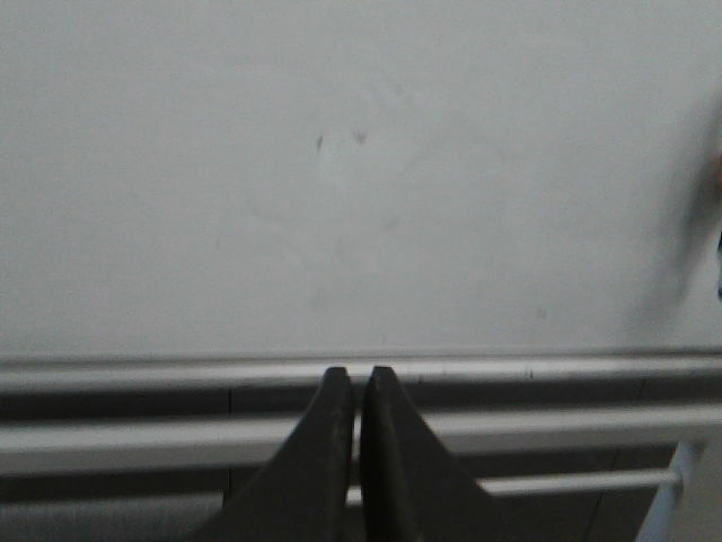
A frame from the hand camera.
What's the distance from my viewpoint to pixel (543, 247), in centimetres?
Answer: 27.8 cm
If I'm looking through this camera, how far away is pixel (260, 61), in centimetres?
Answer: 22.2 cm
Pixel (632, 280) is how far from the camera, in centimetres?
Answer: 29.5 cm
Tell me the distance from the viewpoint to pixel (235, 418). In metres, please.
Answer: 0.303 m
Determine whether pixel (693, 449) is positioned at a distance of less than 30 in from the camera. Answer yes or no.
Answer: Yes
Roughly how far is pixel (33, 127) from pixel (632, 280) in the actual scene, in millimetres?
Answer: 288 mm
